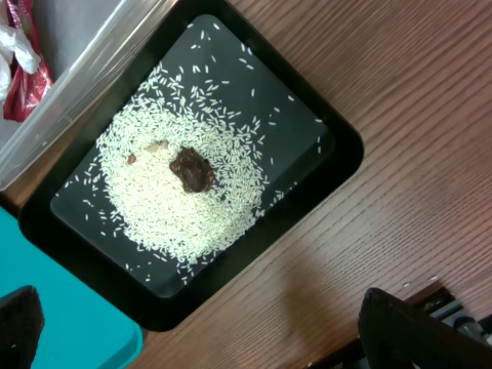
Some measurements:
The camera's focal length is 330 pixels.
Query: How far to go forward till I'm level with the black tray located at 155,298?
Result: approximately 20.9 centimetres
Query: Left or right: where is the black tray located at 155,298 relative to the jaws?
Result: left
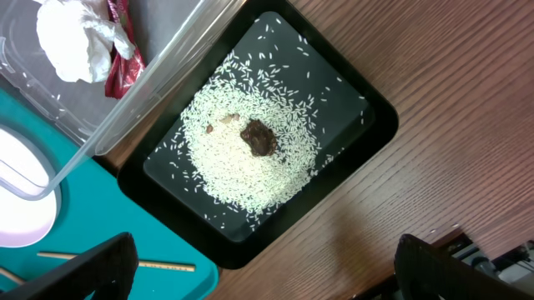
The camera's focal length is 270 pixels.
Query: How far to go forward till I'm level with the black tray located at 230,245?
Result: approximately 20.6 centimetres
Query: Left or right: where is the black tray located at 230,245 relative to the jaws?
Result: left
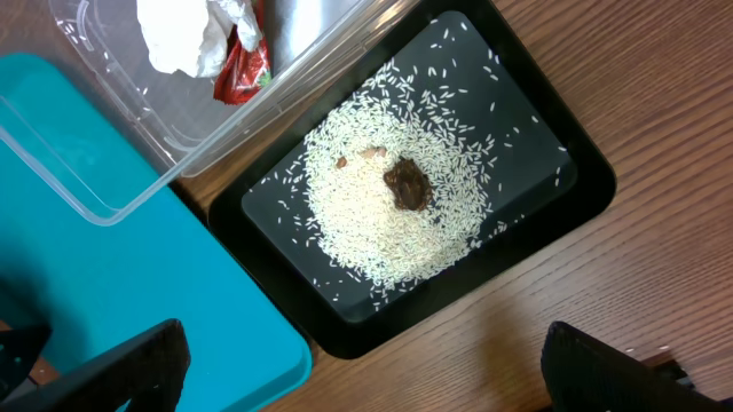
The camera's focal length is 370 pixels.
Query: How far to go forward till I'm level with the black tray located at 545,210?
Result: approximately 19.8 centimetres
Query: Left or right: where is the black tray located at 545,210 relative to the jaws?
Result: right
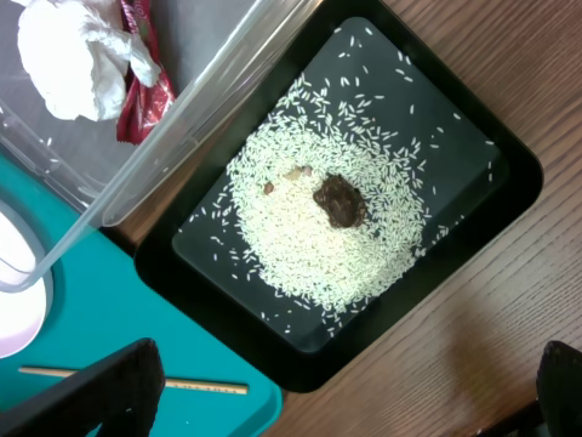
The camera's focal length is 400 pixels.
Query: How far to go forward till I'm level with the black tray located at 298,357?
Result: approximately 20.6 centimetres
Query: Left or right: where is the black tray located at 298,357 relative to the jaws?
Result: left
